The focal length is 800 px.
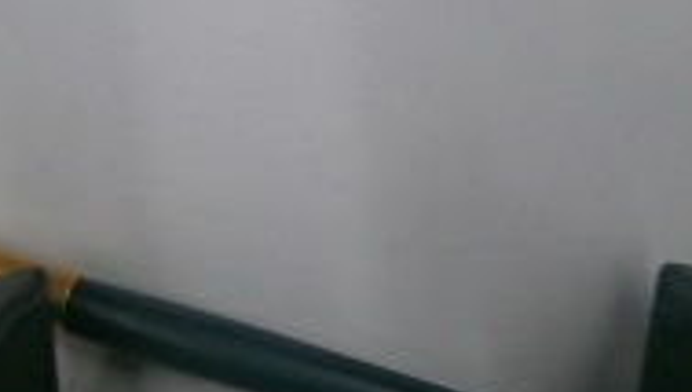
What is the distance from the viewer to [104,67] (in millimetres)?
105

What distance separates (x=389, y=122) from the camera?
0.106 m

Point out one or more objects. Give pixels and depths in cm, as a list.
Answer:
- brush (272, 353): 10.1 cm

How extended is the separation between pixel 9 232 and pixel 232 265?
3.0 centimetres

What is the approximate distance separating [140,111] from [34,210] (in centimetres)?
1.9

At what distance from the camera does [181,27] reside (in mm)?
106

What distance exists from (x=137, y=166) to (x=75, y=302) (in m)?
0.020

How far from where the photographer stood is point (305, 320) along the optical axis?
10.4cm

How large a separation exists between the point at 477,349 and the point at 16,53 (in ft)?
0.238

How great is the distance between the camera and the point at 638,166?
0.108 m

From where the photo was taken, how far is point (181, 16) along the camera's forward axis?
106 millimetres

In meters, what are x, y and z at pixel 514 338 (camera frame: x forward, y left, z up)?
(0.105, -0.022, -0.019)

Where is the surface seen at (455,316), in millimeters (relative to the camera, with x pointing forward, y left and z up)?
(105, -14, -16)

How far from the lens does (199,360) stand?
100 mm

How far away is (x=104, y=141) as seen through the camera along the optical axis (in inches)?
4.10
